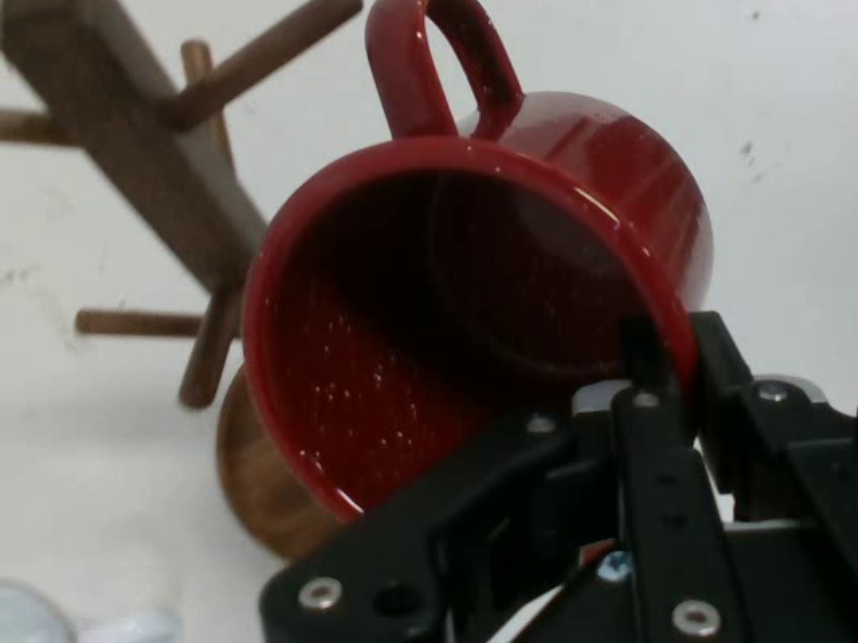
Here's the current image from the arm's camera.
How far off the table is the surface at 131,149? Its height is 26.0 cm.
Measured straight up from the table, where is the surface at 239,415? Its height is 1.8 cm.
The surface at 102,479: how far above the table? It's 0.0 cm up.
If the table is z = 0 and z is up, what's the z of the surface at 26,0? Its height is 30.4 cm.
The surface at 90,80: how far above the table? Its height is 28.3 cm.
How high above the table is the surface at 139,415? It's 0.0 cm up.
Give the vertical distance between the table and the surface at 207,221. Its height is 22.8 cm.
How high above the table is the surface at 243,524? Its height is 1.9 cm.
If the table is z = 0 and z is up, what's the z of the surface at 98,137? Its height is 26.5 cm.
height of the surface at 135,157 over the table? It's 25.7 cm up.
